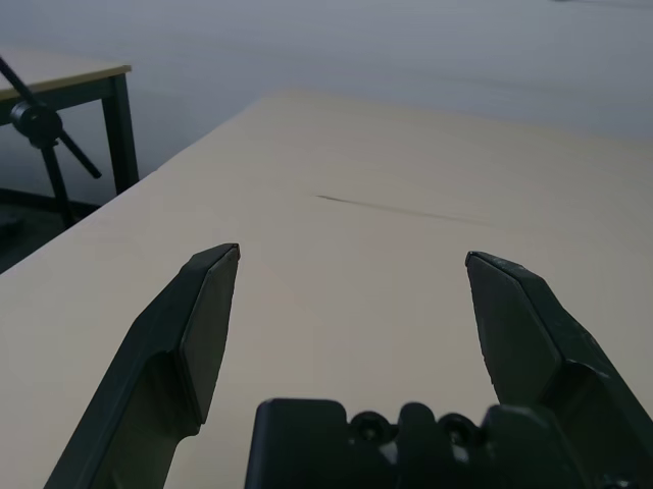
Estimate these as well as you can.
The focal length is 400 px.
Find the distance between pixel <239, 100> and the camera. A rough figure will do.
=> 117 centimeters
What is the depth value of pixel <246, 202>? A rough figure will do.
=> 41 centimeters
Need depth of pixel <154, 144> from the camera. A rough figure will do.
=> 135 centimeters
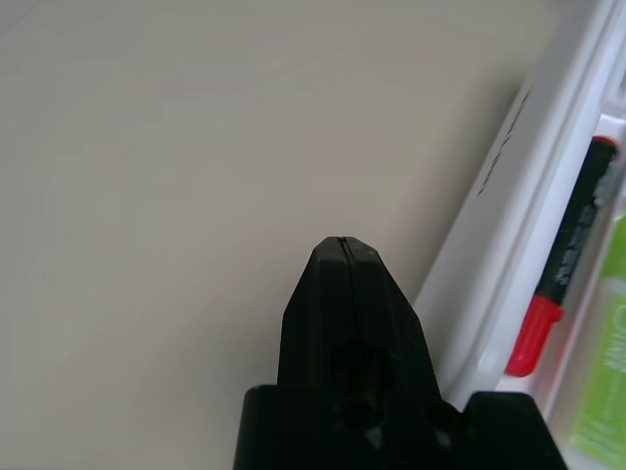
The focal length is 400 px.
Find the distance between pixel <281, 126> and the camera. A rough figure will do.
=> 23 centimeters
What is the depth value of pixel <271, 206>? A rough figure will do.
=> 21 centimeters
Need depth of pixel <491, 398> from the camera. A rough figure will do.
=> 6 centimeters
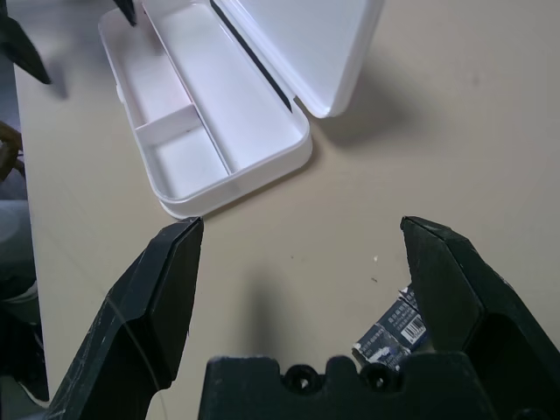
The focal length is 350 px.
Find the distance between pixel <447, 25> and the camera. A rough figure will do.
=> 22 centimeters
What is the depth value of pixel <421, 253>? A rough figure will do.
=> 11 centimeters
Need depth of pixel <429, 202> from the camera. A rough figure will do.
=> 16 centimeters
